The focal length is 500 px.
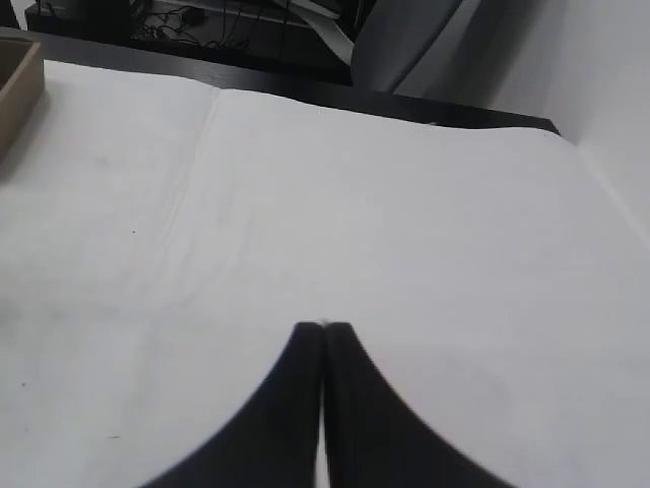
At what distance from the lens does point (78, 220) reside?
32.8 cm

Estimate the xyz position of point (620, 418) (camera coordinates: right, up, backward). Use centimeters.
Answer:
(16.8, -11.2, -28.6)

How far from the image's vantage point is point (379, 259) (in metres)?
0.35

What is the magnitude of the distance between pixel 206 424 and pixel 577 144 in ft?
1.66

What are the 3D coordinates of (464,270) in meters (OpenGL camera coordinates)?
(0.101, -0.035, -0.361)

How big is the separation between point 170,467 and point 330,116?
0.36 m

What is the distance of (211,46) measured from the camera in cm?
236.3

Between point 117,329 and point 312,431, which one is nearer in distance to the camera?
point 312,431

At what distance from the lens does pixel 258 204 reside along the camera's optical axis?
1.229ft

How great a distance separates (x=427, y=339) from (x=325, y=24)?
3.381ft

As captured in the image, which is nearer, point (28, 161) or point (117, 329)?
point (117, 329)

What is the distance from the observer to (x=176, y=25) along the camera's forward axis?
8.484 feet

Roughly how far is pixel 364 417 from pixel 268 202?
1.012 ft

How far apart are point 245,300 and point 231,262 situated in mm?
33

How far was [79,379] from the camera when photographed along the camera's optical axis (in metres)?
0.24

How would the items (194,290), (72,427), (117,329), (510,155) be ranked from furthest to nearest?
(510,155), (194,290), (117,329), (72,427)

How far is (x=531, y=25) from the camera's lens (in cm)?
68.7

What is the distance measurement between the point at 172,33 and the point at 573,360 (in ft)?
8.37

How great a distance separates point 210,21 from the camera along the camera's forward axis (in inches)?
104.43

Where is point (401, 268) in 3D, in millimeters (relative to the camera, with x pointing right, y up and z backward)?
(54, -33, -350)

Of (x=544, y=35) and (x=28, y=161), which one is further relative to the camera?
(x=544, y=35)

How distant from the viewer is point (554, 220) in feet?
1.42

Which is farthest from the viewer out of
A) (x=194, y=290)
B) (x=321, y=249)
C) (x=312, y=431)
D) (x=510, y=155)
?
(x=510, y=155)
